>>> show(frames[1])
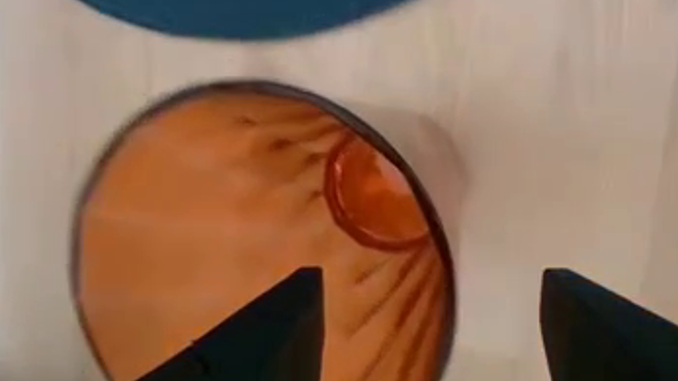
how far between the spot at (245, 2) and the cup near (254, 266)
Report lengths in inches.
approximately 4.9 inches

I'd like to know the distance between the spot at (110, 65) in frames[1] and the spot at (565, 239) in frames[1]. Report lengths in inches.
approximately 9.2 inches

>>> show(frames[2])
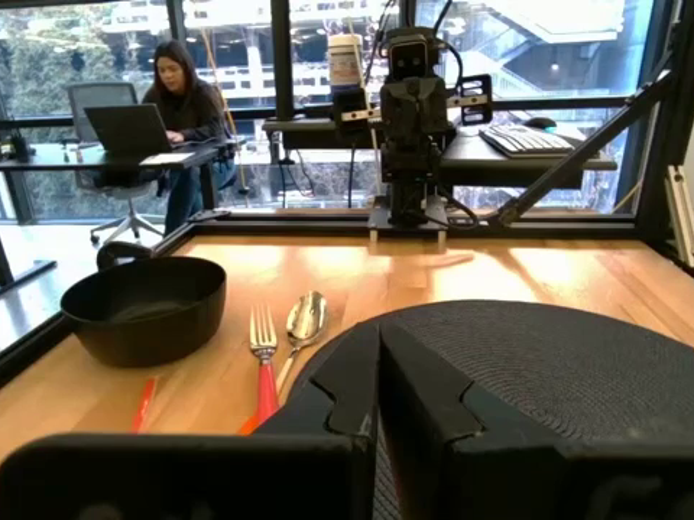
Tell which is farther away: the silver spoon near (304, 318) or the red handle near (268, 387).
the silver spoon

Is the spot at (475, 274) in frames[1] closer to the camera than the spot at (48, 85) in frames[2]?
yes

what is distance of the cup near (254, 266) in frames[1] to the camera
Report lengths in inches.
approximately 12.3 inches

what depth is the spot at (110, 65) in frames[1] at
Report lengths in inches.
approximately 12.6 inches

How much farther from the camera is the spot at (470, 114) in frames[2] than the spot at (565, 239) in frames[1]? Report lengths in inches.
12.0 inches

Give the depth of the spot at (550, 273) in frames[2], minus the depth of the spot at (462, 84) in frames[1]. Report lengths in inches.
14.1 inches

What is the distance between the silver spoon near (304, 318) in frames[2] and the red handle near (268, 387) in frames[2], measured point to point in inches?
approximately 4.3 inches

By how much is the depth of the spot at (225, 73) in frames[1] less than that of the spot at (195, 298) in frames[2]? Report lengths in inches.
9.6 inches

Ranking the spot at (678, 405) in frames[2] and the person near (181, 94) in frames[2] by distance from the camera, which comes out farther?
the person near (181, 94) in frames[2]

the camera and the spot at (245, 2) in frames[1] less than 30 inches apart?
yes

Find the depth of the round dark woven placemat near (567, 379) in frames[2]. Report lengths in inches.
approximately 15.9 inches

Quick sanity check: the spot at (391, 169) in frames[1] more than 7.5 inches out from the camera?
yes

